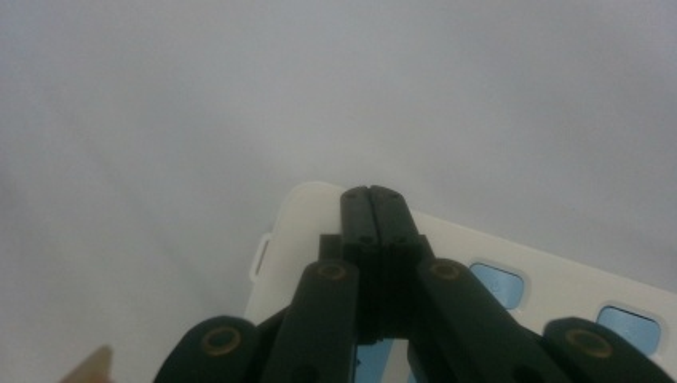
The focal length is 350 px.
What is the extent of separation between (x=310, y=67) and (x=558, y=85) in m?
0.10

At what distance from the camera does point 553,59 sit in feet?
0.48

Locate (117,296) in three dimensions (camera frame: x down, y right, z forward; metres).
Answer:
(0.046, -0.097, 0.151)

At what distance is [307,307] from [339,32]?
0.422 ft

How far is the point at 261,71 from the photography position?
0.15m

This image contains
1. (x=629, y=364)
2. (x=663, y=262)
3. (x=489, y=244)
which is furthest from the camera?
(x=663, y=262)

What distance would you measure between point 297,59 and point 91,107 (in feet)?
0.32

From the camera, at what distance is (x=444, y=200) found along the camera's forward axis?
14.5 centimetres

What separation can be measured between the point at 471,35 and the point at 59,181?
19.4 centimetres

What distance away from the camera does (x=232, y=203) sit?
150 mm

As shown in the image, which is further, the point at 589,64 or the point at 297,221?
the point at 589,64

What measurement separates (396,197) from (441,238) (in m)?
0.03

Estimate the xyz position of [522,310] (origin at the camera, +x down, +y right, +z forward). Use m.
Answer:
(0.038, 0.059, 0.110)

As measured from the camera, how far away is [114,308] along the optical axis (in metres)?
0.15

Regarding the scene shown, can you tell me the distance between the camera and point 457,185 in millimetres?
145

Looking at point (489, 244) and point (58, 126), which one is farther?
point (58, 126)

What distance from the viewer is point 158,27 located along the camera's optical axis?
0.519 feet

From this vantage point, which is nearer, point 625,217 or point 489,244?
point 489,244

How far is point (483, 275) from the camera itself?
0.368ft

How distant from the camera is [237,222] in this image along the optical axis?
5.89 inches

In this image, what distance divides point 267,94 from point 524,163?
0.371 ft

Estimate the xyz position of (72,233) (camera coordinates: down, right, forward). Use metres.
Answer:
(0.019, -0.119, 0.154)

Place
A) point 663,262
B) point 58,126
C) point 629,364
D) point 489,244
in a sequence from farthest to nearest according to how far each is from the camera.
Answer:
point 58,126 > point 663,262 > point 489,244 > point 629,364
